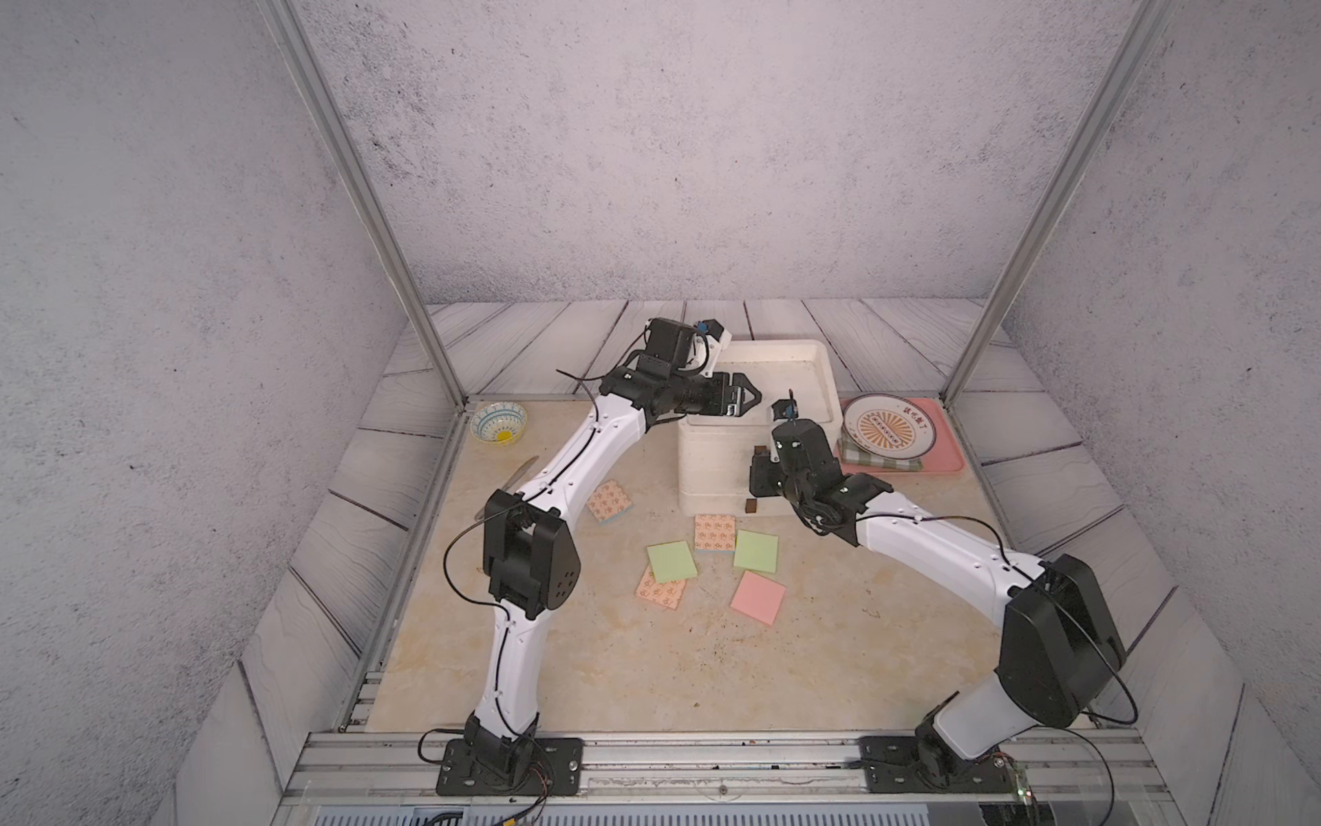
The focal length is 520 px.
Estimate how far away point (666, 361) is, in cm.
69.8
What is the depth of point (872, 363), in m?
1.215
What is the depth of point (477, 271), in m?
1.034
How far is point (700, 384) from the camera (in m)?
0.774
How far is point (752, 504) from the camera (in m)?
0.983
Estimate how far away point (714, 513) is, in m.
1.014
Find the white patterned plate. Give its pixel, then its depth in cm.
(896, 427), 116.1 cm
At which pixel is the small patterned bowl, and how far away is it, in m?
(499, 423), 1.174 m
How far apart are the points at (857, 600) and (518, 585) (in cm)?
61.8
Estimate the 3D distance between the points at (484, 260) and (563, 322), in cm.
19.5
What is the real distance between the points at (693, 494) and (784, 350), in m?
0.321
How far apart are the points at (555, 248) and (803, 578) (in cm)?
77.6
